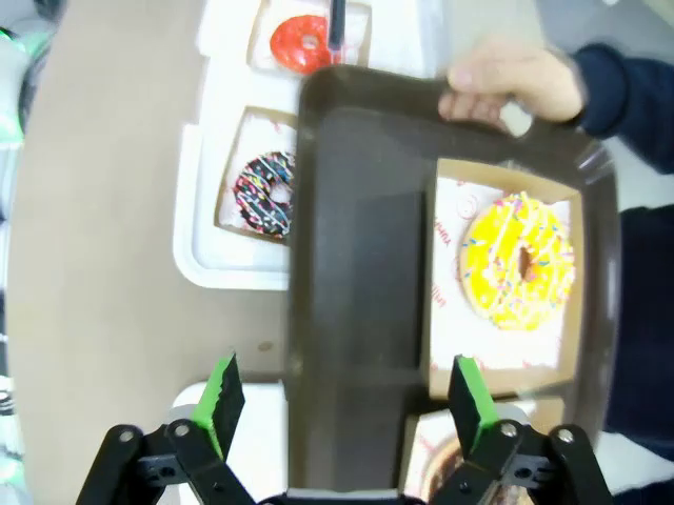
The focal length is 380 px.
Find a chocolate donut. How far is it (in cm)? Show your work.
Pixel: (268, 216)
Edge pixels: (261, 233), (264, 154)
Apparent size = √((264 - 261)² + (233 - 154)²) = 79 px
Actual size ≈ 8.5 cm
Distance from the camera = focal length · actual size / apparent size = 380 · 8.5 / 79 = 40.9 cm
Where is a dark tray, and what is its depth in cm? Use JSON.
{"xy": [373, 137], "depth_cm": 26.8}
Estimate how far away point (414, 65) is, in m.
0.452
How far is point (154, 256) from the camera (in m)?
0.402
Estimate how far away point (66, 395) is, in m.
0.372
